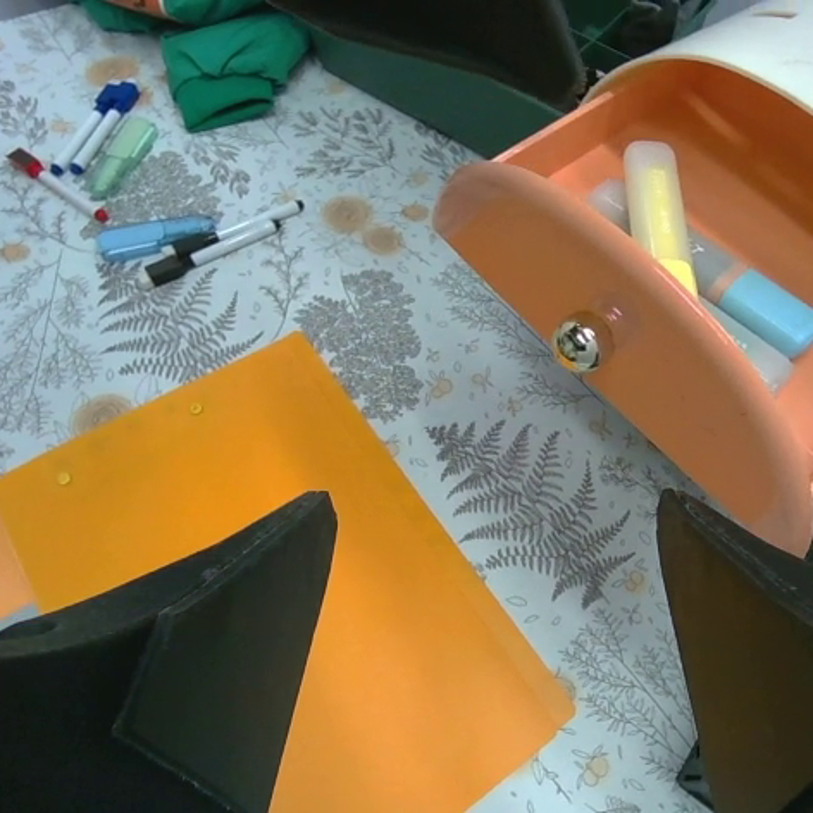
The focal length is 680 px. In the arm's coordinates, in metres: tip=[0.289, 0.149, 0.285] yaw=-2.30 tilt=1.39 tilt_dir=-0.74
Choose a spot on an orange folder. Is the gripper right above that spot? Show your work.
Orange folder: at (428, 698)
Where the gripper would land: (464, 689)
Offset right in the image ≈ -0.021 m
Offset up in the image ≈ -0.005 m
Image right, in the arm's axes = (cos(yaw), sin(yaw)) = (cos(-2.30), sin(-2.30)) = (-0.666, -0.746)
Image up, in the arm's axes = (-sin(yaw), cos(yaw)) = (0.746, -0.666)
Move = offset right × image right + offset up × image up = -0.021 × (-0.666, -0.746) + (-0.005) × (0.746, -0.666) = (0.010, 0.019) m
Goal = tip + move = (0.289, 0.149) + (0.010, 0.019) = (0.299, 0.168) m
Length of the move = √(0.010² + 0.019²) = 0.021 m
Lined up (within 0.02 m)? 0.021 ≥ 0.02, so no
